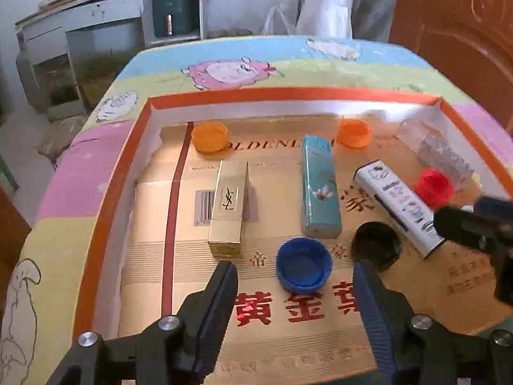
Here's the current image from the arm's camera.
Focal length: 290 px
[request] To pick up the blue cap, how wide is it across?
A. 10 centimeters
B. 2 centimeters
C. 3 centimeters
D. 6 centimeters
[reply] C
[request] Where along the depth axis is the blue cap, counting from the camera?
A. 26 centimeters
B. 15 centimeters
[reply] B
